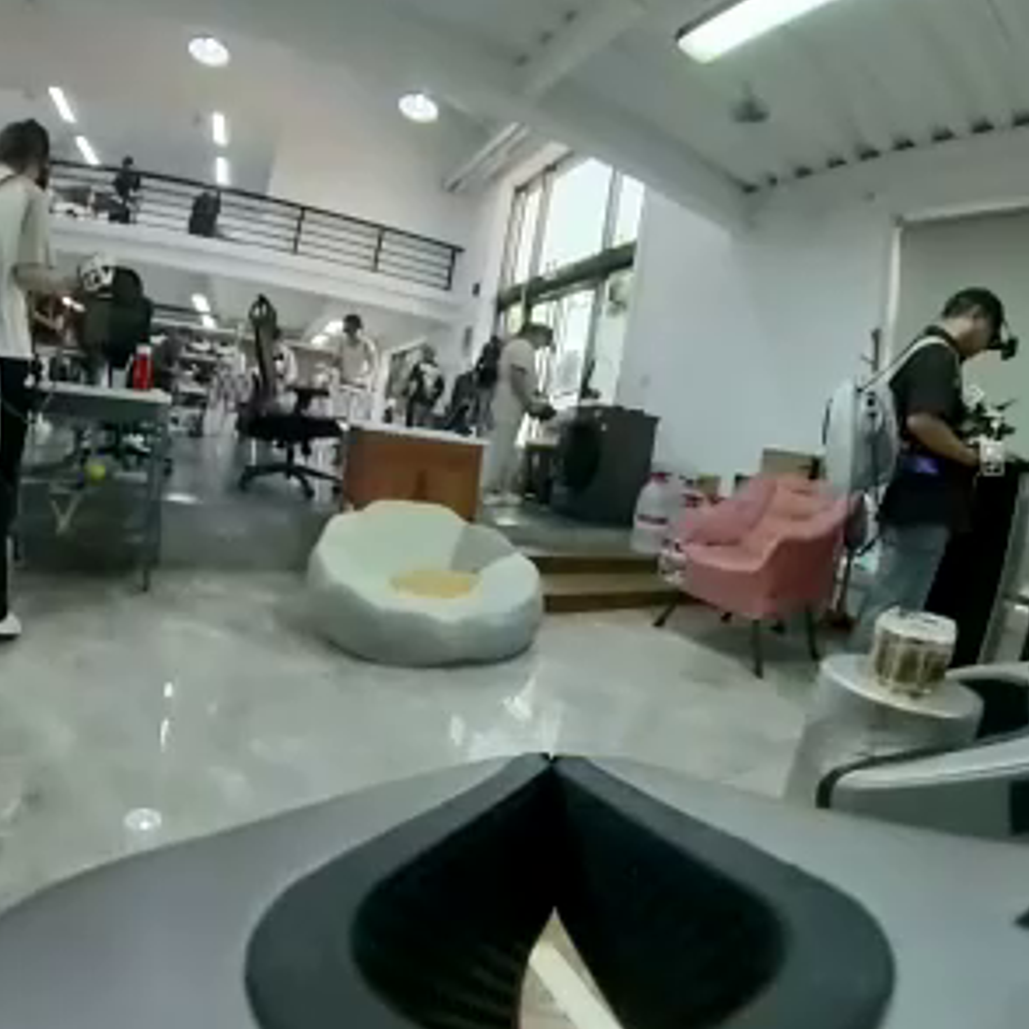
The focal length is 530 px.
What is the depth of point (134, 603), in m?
1.689
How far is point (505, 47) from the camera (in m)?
2.357
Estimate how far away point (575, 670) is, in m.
1.920
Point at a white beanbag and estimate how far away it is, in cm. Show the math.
Pixel: (407, 586)
Edge pixels: (309, 584), (537, 584)
Size in pixels = 537 − 309 = 228 px
Physical size ≈ 86.7 cm
Distance = focal length × physical size ÷ size in pixels = 530 × 86.7 ÷ 228 = 201.5 cm
